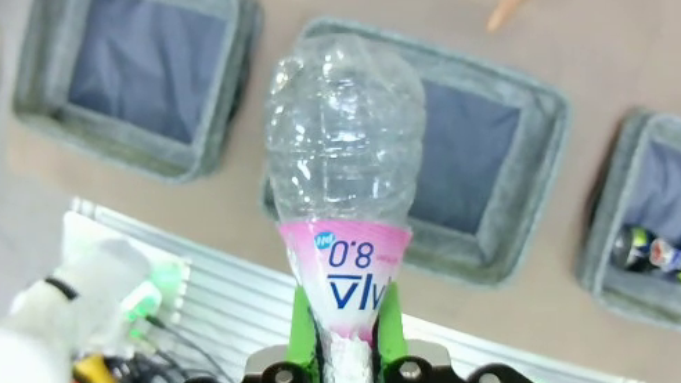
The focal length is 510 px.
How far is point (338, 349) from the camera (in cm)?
11.8
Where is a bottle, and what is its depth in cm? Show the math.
Pixel: (346, 101)
Endpoints: (325, 328), (353, 36)
Size in pixels = √((353 − 325)² + (328 − 36)²) = 293 px
Real size ≈ 7.8 cm
Depth = focal length × real size ÷ size in pixels = 510 × 7.8 ÷ 293 = 13.6 cm
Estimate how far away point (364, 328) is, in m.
0.12
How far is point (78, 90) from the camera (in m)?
0.62
